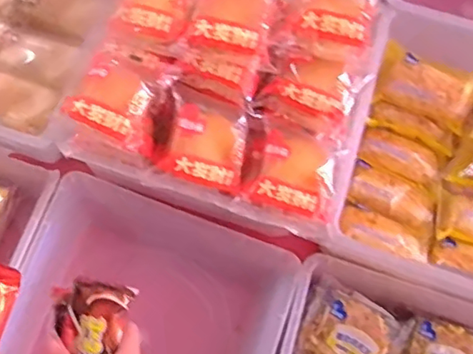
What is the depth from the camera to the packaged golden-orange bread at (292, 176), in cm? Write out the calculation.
Edge pixels: (245, 162), (332, 181)
Physical span parallel to the image plane ≈ 9.0 cm
Span in pixels = √((332 - 245)² + (181 - 162)²) = 89 px
Focal length ≈ 570 px
Distance = focal length · physical span / span in pixels = 570 · 9.0 / 89 = 57.6 cm
